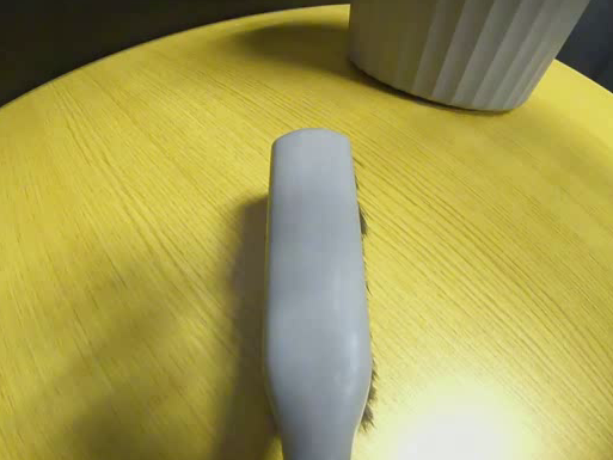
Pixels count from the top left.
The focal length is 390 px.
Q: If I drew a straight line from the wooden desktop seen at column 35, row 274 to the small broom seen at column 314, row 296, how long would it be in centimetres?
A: A string stretched from the wooden desktop seen at column 35, row 274 to the small broom seen at column 314, row 296 would measure 15.5 cm.
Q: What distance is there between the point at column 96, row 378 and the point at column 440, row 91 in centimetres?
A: The Euclidean distance from the point at column 96, row 378 to the point at column 440, row 91 measures 29.5 cm.
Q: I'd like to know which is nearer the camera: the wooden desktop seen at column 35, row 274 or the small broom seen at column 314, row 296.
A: Of the wooden desktop seen at column 35, row 274 and the small broom seen at column 314, row 296, nearest the camera position is the small broom.
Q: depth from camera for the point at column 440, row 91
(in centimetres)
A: The distance between the lens and the point at column 440, row 91 is 26.0 cm.
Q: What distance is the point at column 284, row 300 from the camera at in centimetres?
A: Measured from the camera, the point at column 284, row 300 is 10.9 cm away.
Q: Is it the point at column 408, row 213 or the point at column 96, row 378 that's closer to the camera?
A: Of the point at column 408, row 213 and the point at column 96, row 378, the one in front from the camera's view is the point at column 96, row 378.
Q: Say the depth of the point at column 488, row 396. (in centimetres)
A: The camera's distance to the point at column 488, row 396 comes out to 13.7 cm.
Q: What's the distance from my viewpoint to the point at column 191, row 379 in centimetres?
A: In camera coordinates, the point at column 191, row 379 has a depth of 13.8 cm.
